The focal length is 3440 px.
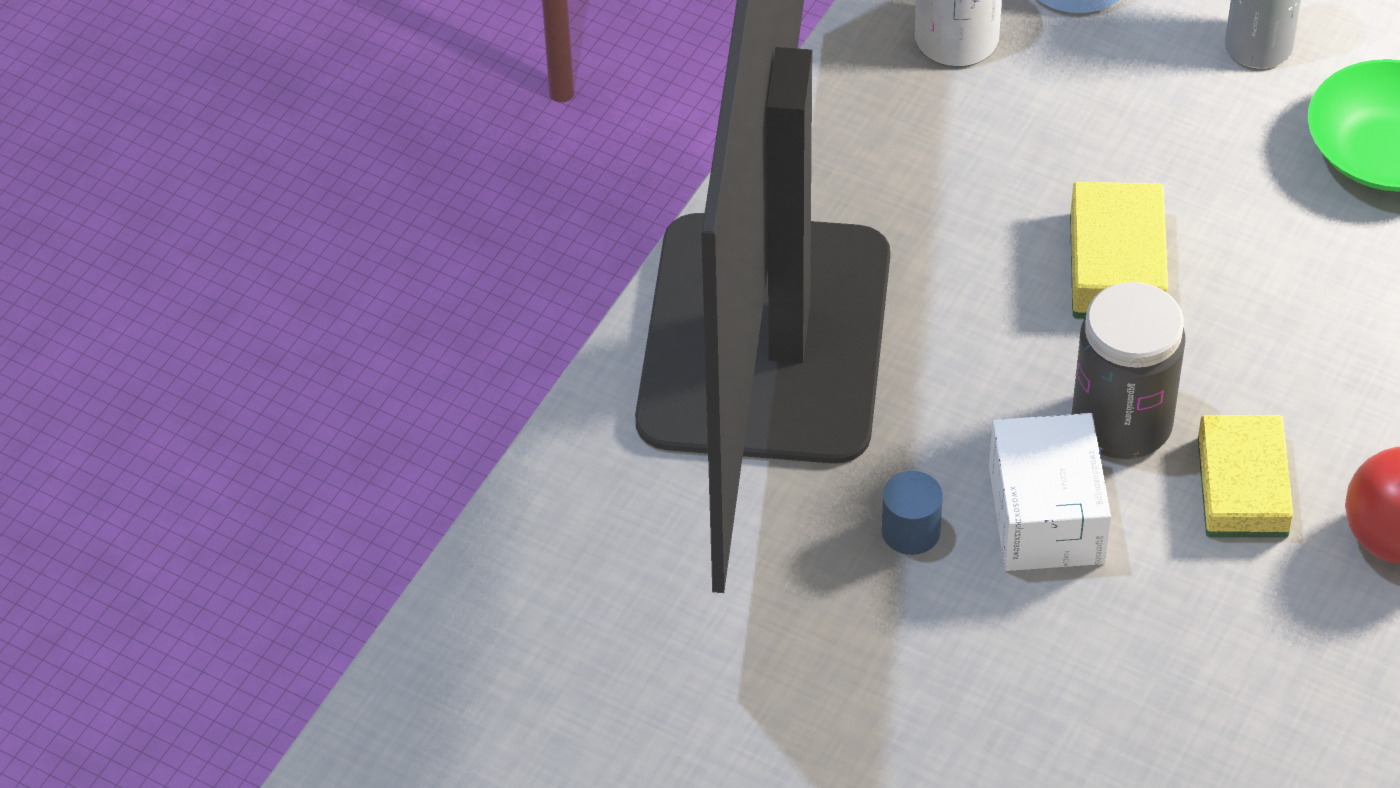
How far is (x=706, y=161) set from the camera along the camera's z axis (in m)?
3.75

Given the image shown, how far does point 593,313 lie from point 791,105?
1350mm

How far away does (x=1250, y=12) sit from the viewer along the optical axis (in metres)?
2.63

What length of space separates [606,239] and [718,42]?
31.2 centimetres

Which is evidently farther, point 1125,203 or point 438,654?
point 1125,203

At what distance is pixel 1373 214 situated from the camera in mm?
2586

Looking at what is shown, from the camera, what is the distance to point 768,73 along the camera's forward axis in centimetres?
229.6

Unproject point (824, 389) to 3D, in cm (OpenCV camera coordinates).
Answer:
(9.0, -0.3, 248.1)

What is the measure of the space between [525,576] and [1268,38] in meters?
0.73

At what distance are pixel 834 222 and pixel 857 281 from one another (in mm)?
69

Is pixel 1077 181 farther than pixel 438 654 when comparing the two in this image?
Yes

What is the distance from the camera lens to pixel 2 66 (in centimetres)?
385.8

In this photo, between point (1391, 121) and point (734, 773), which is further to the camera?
point (1391, 121)

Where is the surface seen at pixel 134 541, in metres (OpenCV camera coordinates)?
(-0.567, 0.148, 3.451)

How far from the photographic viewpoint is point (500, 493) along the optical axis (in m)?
2.44

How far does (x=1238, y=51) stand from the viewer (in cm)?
267.0

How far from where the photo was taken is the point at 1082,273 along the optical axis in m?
2.51
